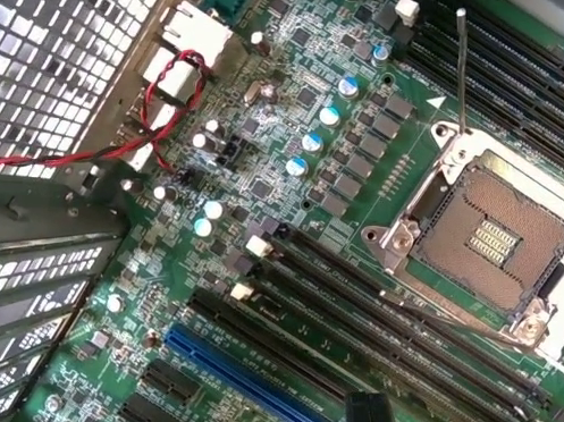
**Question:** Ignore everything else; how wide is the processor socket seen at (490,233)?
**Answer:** 59 mm wide.

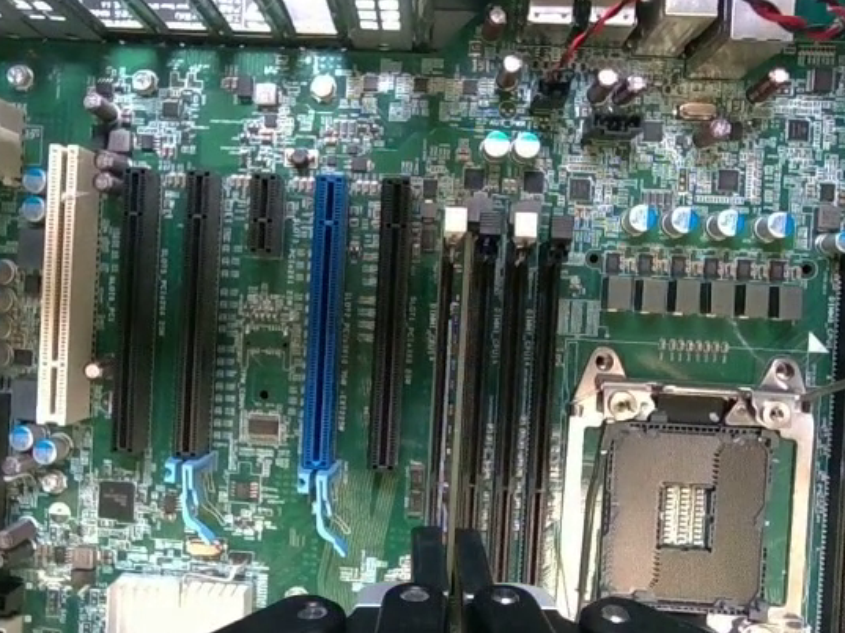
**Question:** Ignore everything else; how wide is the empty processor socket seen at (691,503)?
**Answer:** 49 mm wide.

